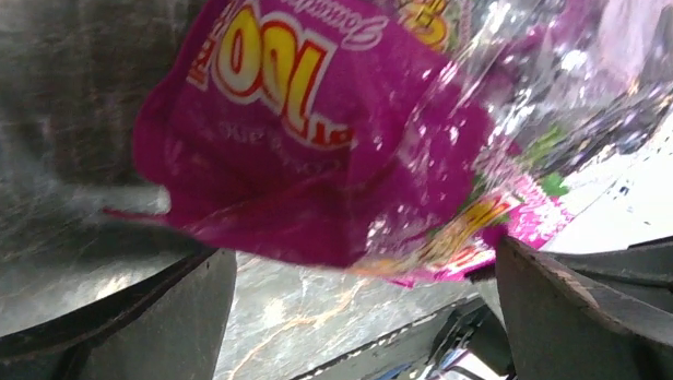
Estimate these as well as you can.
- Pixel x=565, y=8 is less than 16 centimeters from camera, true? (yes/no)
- yes
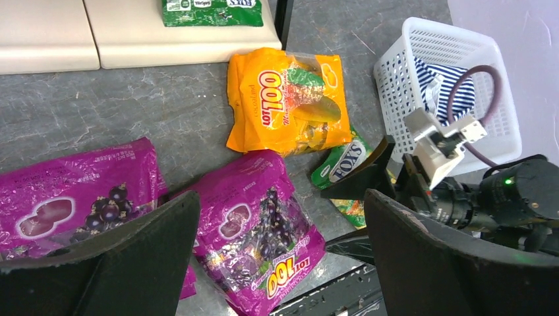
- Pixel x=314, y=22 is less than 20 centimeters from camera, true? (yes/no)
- no
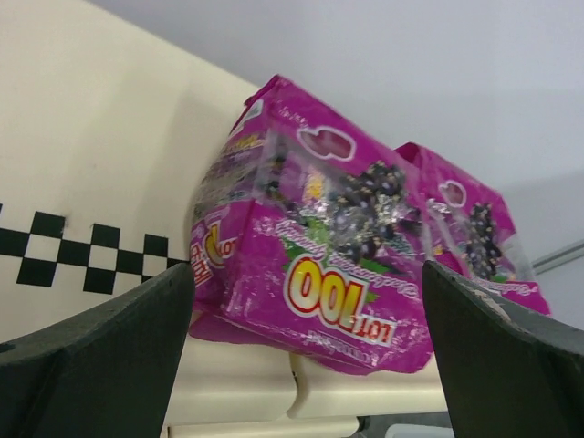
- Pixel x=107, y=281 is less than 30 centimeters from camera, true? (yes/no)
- yes
